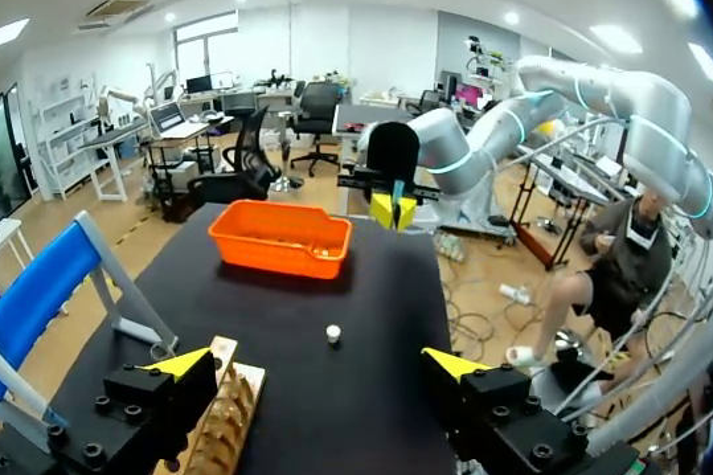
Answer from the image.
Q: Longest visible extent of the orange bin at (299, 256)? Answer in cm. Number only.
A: 32.3
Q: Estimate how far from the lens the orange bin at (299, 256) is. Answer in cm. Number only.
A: 55.2
